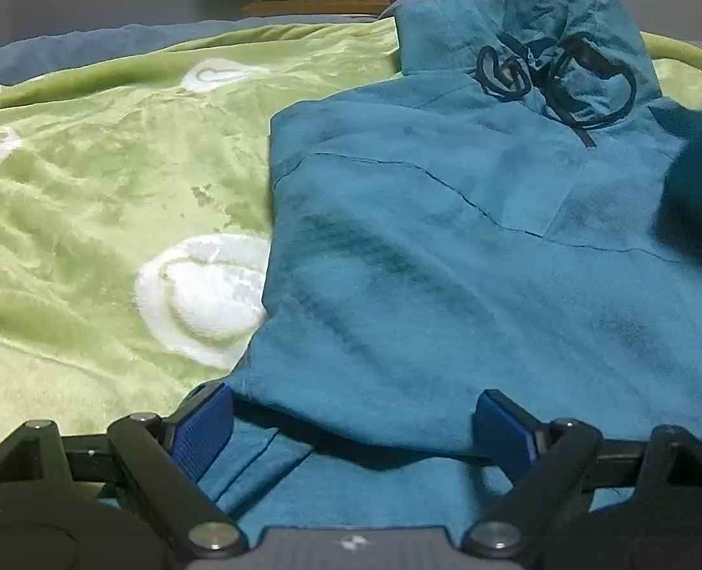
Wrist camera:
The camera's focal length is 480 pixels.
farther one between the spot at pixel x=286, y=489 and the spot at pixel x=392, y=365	the spot at pixel x=392, y=365
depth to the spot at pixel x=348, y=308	0.199 metres
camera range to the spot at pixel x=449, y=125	0.370 metres
